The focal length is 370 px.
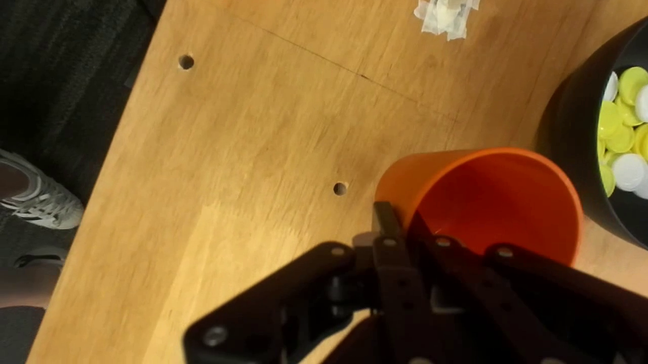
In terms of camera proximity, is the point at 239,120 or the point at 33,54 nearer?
the point at 239,120

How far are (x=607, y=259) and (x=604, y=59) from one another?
17.7cm

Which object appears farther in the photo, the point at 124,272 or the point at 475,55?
the point at 475,55

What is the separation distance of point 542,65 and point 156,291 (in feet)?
1.080

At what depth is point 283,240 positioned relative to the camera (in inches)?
10.41

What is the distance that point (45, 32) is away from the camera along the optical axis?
0.858 meters

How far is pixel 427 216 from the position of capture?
0.225 meters

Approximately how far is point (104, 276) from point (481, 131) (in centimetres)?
28.7

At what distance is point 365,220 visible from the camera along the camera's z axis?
0.275 metres

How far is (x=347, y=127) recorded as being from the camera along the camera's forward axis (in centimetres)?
26.4

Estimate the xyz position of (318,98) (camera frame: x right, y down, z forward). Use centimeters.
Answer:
(-0.5, -6.0, 25.8)

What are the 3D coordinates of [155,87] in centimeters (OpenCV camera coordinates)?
(-10.9, -6.2, 23.8)

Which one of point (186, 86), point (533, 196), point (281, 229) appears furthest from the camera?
point (281, 229)

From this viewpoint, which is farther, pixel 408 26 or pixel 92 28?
pixel 92 28

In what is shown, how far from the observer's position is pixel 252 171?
0.838ft

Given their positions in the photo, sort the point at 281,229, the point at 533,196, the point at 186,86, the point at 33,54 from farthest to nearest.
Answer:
the point at 33,54 > the point at 281,229 > the point at 186,86 > the point at 533,196

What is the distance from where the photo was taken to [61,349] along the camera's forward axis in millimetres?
244

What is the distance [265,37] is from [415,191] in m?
0.159

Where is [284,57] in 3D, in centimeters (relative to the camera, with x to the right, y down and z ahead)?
(-2.7, -8.6, 25.1)

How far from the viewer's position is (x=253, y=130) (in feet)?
0.828

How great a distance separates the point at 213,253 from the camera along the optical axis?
25.6cm

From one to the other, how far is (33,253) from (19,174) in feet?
0.782

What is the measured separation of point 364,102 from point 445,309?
183mm
